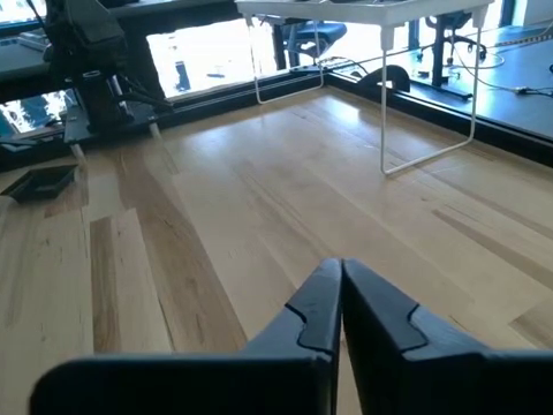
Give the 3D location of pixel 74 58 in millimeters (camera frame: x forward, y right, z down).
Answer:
(503, -260, -193)

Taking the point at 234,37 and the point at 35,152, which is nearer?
the point at 35,152

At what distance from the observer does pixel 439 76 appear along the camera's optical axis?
3.235 m

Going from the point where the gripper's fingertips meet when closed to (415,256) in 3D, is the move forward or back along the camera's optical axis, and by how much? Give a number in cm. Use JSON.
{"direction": "forward", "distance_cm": 15.8}

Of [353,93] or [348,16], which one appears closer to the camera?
[348,16]

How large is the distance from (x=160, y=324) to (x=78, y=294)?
8.3cm

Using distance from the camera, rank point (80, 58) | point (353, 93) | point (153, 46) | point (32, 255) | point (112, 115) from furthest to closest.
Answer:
point (153, 46)
point (353, 93)
point (112, 115)
point (80, 58)
point (32, 255)

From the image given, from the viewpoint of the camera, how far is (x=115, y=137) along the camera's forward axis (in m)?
0.567

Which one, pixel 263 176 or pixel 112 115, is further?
pixel 112 115

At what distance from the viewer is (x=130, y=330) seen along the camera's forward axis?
0.253 meters

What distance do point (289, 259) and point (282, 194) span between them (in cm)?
10.0

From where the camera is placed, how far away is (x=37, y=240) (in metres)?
0.369

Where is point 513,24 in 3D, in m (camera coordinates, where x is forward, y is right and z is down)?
(3.723, 2.520, -1.949)

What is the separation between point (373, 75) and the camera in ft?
1.881

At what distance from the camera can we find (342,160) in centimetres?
41.1

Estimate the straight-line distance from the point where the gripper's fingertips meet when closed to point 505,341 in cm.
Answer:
15.0

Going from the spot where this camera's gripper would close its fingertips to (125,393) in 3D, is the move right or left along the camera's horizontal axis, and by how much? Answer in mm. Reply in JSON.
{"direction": "left", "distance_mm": 34}

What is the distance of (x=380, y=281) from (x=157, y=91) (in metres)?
1.040

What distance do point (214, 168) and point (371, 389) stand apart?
38.9 cm

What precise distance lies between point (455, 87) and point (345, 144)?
3.114m

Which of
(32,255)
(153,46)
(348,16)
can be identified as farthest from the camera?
(153,46)

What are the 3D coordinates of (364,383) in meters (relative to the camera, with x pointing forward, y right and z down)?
(0.079, 0.019, 0.038)

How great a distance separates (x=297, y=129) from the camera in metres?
0.511

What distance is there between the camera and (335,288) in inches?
3.21

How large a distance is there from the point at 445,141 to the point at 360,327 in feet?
1.283

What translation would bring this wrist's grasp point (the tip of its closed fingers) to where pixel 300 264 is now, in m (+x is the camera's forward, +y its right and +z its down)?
(0.172, -0.002, 0.024)

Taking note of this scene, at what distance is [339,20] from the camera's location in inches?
13.09
